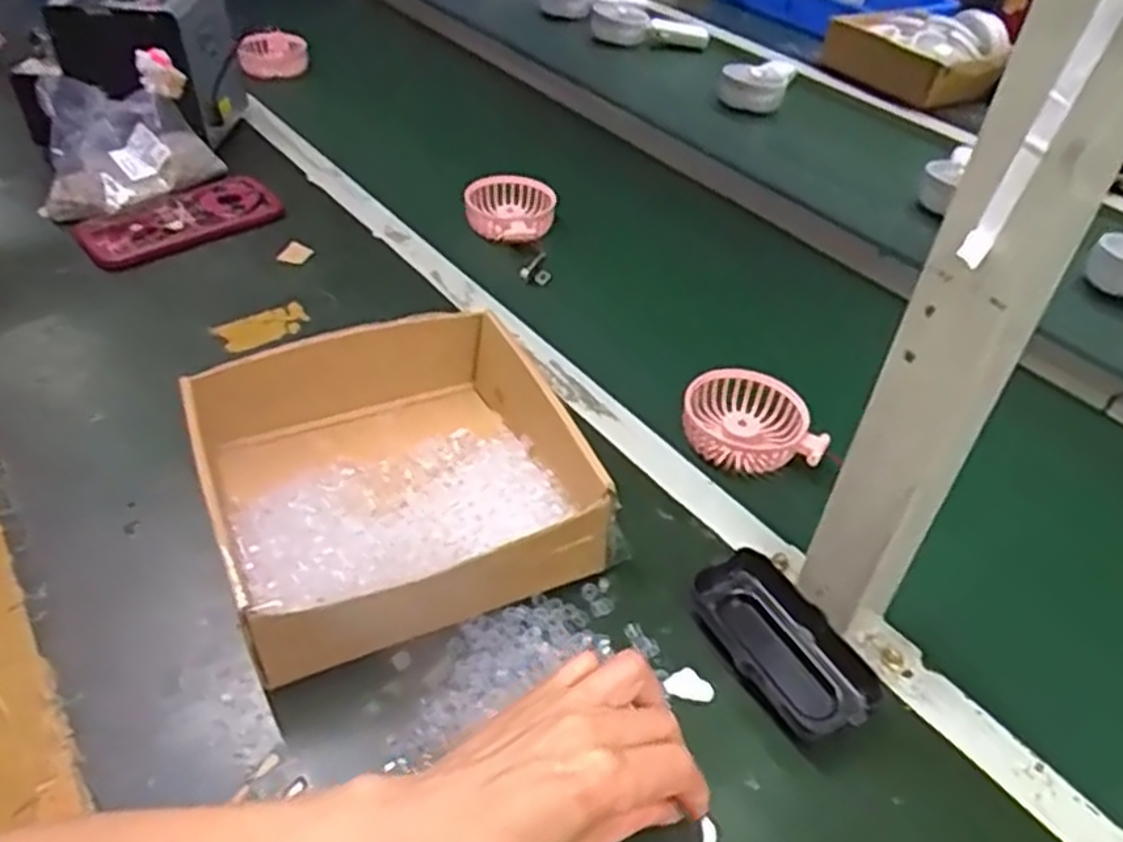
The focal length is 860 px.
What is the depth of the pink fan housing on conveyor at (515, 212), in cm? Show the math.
Opposite edges: (463, 203), (557, 203)
True size ≈ 9.4 cm
Apparent size = 557 - 463 = 94 px
Distance = focal length · true size / apparent size = 860 · 9.4 / 94 = 86.0 cm
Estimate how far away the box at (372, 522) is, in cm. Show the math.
Opposite edges: (224, 563), (583, 434)
True size ≈ 23.0 cm
Apparent size = √((583 - 224)² + (563 - 434)²) = 381 px
Distance = focal length · true size / apparent size = 860 · 23.0 / 381 = 51.9 cm
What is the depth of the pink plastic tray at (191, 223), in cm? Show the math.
Opposite edges: (84, 251), (272, 192)
True size ≈ 18.1 cm
Apparent size = √((272 - 84)² + (251 - 192)²) = 197 px
Distance = focal length · true size / apparent size = 860 · 18.1 / 197 = 79.0 cm
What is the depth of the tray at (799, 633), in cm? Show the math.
Opposite edges: (712, 564), (853, 726)
True size ≈ 11.6 cm
Apparent size = √((853 - 712)² + (726 - 564)²) = 215 px
Distance = focal length · true size / apparent size = 860 · 11.6 / 215 = 46.4 cm
